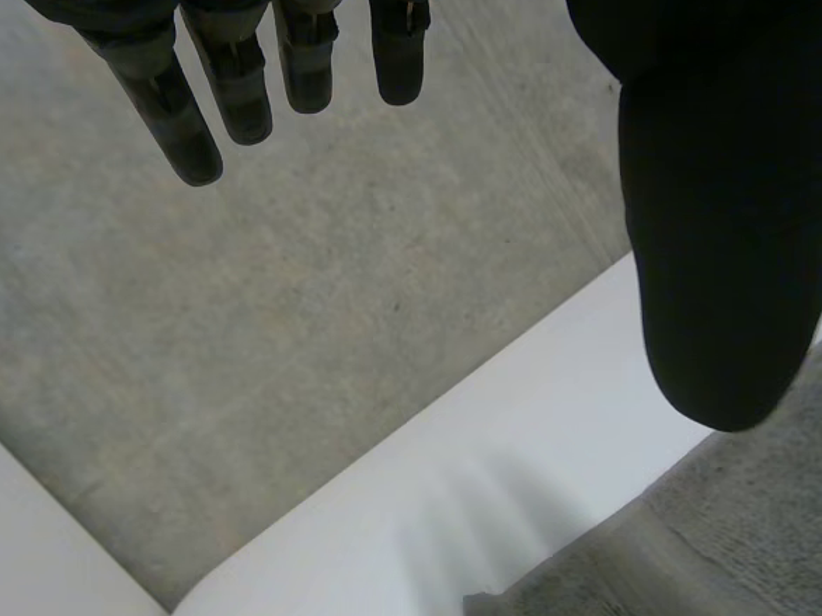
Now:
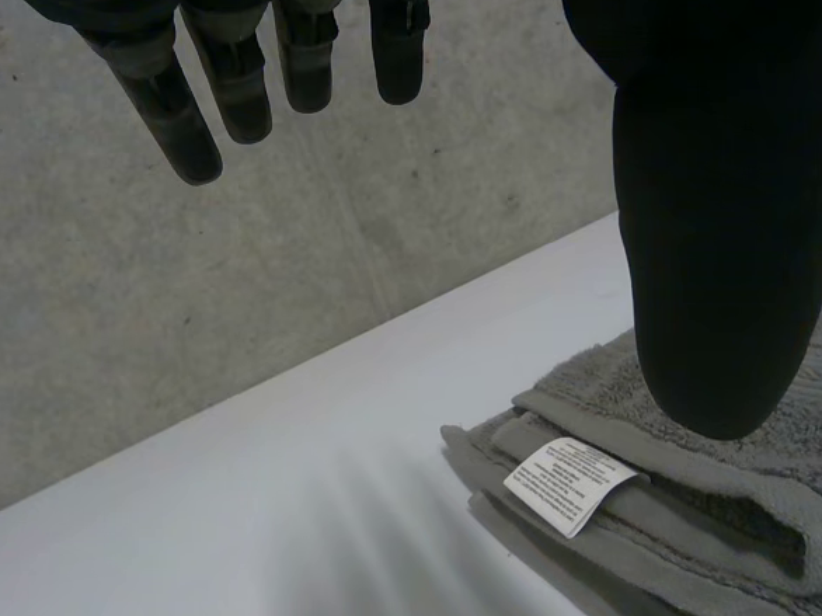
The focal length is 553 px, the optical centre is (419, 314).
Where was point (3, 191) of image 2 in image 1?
[198, 209]
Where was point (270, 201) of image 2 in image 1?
[457, 157]
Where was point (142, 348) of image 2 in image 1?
[358, 347]
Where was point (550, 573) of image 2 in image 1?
out of view
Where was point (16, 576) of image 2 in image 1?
[317, 607]
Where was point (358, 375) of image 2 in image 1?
[617, 329]
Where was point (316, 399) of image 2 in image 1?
[576, 366]
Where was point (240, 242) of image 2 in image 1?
[435, 210]
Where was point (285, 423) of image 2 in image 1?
[552, 399]
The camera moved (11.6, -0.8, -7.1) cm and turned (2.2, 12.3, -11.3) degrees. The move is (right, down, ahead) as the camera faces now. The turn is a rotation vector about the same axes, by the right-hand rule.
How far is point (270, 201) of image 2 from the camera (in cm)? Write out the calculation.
In image 1: (457, 157)
Lens distortion: small
Without the rotation = (457, 157) rotated by (-2.2, -12.3, 11.3) degrees = (367, 178)
Shift in x = 367 - 270 = 97 px
Pixels from centre = 367 - 419 = -52 px
Depth = (focal length * move right - pixels from centre * move ahead) / shift = (553 * 11.6 - (-52) * (-7.1)) / 97 = (6414.8 - 369.2) / 97 = 6045.6 / 97 = 62.3 cm
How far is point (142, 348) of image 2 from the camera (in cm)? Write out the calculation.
In image 1: (358, 347)
Lens distortion: small
Without the rotation = (358, 347) rotated by (-2.2, -12.3, 11.3) degrees = (226, 345)
Shift in x = 226 - 142 = 84 px
Pixels from centre = 226 - 419 = -193 px
Depth = (focal length * move right - pixels from centre * move ahead) / shift = (553 * 11.6 - (-193) * (-7.1)) / 84 = (6414.8 - 1370.3) / 84 = 5044.5 / 84 = 60.1 cm
